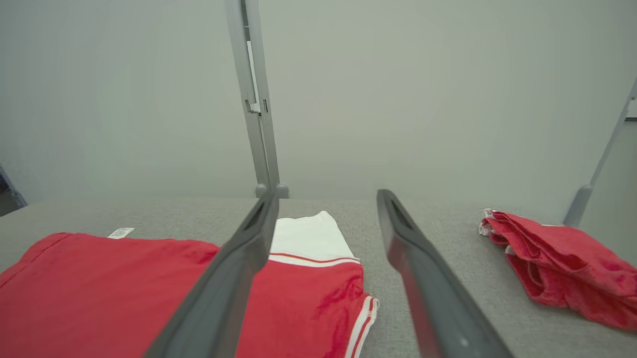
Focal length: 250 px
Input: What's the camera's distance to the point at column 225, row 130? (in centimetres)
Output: It's 73.4 centimetres away.
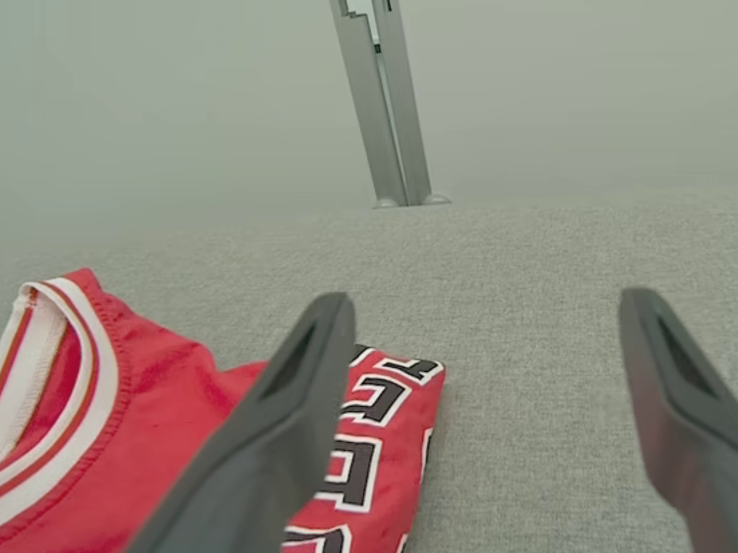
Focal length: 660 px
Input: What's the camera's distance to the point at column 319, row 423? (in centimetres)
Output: It's 9.1 centimetres away.
